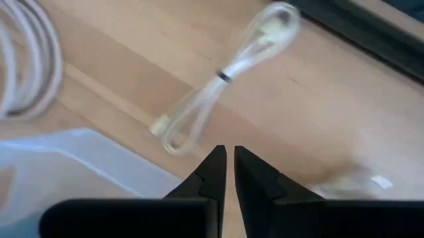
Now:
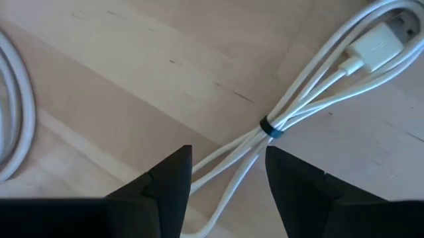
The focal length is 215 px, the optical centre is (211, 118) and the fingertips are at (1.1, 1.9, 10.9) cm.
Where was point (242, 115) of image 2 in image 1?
[208, 69]
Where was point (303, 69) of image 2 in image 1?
[237, 39]
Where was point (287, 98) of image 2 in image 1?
[232, 58]
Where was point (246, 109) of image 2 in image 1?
[210, 65]
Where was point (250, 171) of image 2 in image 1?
[213, 105]
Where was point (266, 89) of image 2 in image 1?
[221, 53]
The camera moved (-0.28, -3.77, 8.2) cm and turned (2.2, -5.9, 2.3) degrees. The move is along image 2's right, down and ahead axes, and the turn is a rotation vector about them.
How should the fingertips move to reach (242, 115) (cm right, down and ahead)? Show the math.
Same point in image 1: (208, 69)
Lens distortion: small
Corrected for the turn = (208, 69) rotated by (-2.2, 5.9, -2.3) degrees = (228, 77)
Parallax in y = 77 − 115 = -38 px
Pixels from centre = 77 − 118 = -41 px
Depth = (focal length × move down − pixels from centre × move ahead) ÷ parallax = (215 × (-3.77) − (-41) × 8.2) ÷ (-38) = (-810.55 − (-336.2)) ÷ (-38) = -474.35 ÷ (-38) = 12.5 cm
Right of the camera = (x − centre x) × depth ÷ focal length = (242 − 211) × 12.5 ÷ 215 = 1.8 cm
Down from the camera = (y − centre y) × depth ÷ focal length = (115 − 118) × 12.5 ÷ 215 = -0.2 cm
Offset = (right, down, depth) − fingertips = (1.8, -0.2, 12.5) − (1.1, 1.9, 10.9) = (0.7, -2.1, 1.6) cm
If I closed now, would that point be between the fingertips? no
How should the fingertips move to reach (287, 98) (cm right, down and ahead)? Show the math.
Same point in image 1: (232, 58)
Lens distortion: small
Corrected for the turn = (232, 58) rotated by (-2.2, 5.9, -2.3) degrees = (252, 65)
Parallax in x = 252 − 287 = -35 px
Pixels from centre = 252 − 211 = 41 px
Depth = (focal length × move right − pixels from centre × move ahead) ÷ parallax = (215 × (-0.28) − 41 × 8.2) ÷ (-35) = (-60.2 − 336.2) ÷ (-35) = -396.4 ÷ (-35) = 11.3 cm
Right of the camera = (x − centre x) × depth ÷ focal length = (287 − 211) × 11.3 ÷ 215 = 4.0 cm
Down from the camera = (y − centre y) × depth ÷ focal length = (98 − 118) × 11.3 ÷ 215 = -1.1 cm
Offset = (right, down, depth) − fingertips = (4.0, -1.1, 11.3) − (1.1, 1.9, 10.9) = (2.9, -3.0, 0.4) cm
If I closed now, would that point be between the fingertips? no
